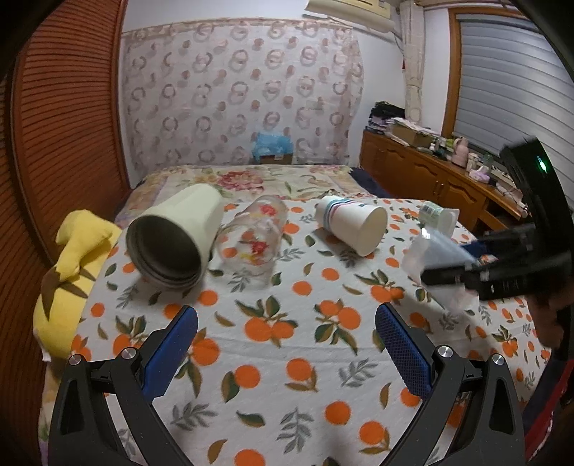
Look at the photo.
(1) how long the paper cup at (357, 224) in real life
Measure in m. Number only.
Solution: 0.10
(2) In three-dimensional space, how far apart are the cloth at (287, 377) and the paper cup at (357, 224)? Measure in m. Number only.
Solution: 0.18
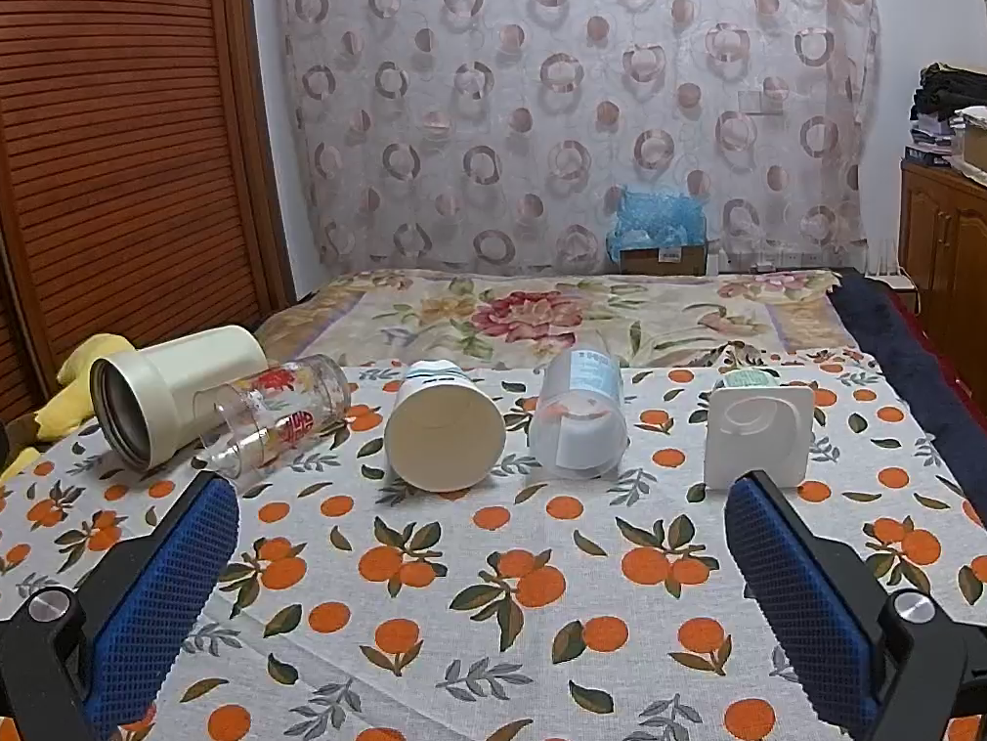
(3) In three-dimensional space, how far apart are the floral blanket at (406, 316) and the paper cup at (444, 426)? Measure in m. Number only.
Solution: 1.09
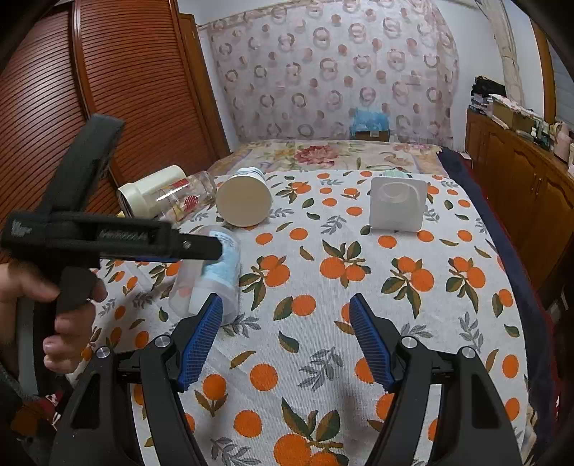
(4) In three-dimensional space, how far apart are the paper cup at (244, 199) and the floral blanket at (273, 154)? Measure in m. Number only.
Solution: 1.11
